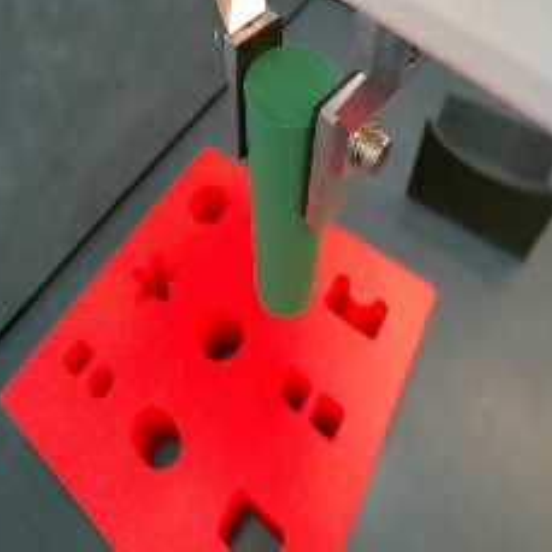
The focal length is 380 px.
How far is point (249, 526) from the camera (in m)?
0.259
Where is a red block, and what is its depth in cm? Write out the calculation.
Location: (172, 348)
Opposite edges: (80, 298), (369, 473)
Size in pixels = √((369 - 80)² + (473 - 298)²) = 338 px
Actual size ≈ 22.9 cm
Distance from the camera = focal length × actual size / size in pixels = 380 × 22.9 / 338 = 25.7 cm
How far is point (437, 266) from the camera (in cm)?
35.5
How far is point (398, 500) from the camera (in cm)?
26.8
